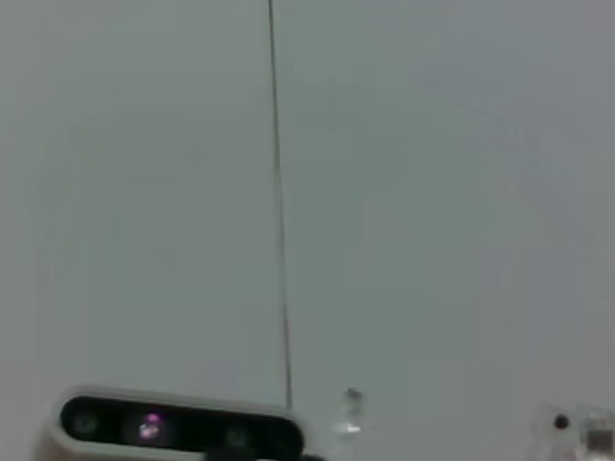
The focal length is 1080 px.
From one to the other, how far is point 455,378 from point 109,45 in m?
0.321

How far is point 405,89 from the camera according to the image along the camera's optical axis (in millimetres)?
732

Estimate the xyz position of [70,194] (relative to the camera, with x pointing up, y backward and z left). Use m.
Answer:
(0.024, -0.712, 0.158)

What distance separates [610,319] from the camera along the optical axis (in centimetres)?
72.8

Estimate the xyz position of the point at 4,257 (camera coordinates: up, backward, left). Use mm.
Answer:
(-18, -705, 200)

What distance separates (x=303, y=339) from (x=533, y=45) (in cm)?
25.0

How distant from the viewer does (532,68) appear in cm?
73.4

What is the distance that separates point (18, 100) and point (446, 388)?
0.344 metres

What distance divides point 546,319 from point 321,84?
216mm

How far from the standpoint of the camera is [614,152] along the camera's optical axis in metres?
0.732

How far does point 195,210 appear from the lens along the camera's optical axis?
2.353ft

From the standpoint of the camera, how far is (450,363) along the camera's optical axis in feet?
2.363

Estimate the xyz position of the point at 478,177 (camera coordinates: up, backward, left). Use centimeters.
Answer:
(3.6, -73.0, -11.4)

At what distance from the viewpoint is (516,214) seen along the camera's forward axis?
72.9cm

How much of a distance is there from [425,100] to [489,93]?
4.3 cm

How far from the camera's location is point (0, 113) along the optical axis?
0.714m

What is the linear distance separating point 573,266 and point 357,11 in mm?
223

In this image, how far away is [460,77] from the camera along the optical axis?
0.733 m
